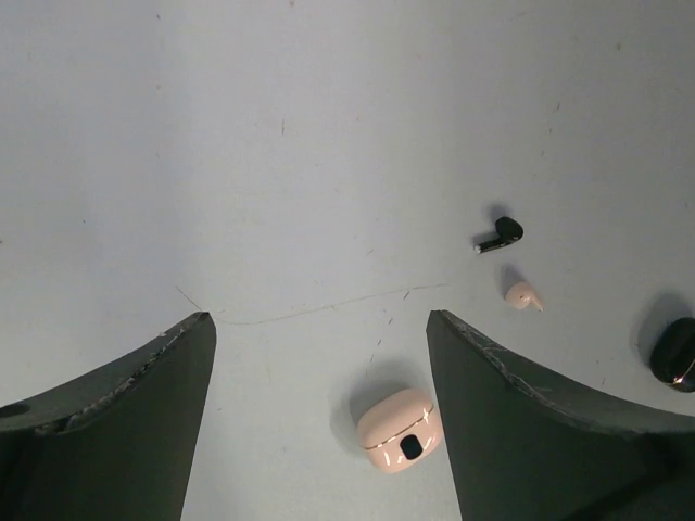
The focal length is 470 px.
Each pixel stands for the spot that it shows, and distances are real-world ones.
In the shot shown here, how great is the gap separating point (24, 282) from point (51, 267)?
0.052ft

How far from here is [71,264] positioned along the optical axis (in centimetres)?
24.3

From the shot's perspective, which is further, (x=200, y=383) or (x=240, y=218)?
(x=240, y=218)

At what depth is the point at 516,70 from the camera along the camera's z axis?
11.63 inches

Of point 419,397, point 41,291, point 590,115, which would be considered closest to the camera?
point 41,291

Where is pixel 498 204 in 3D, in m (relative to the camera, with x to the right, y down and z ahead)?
(0.098, -0.036, 0.307)

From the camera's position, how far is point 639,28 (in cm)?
31.5

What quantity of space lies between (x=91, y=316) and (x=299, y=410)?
13.4 cm

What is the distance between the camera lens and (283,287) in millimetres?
277

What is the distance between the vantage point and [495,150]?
0.30 m

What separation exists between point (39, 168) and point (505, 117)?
270 millimetres

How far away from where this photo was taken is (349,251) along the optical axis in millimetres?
285

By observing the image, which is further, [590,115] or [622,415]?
[590,115]

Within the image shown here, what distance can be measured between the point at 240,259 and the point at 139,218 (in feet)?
0.19

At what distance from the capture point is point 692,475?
0.06 m

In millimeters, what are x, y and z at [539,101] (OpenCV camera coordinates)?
(122, -102, 303)

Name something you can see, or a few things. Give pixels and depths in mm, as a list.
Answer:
- cream earbud [523,295]: 313 mm
- black case [687,353]: 343 mm
- black earbud [502,233]: 304 mm
- cream case [399,430]: 287 mm

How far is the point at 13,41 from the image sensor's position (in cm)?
22.0
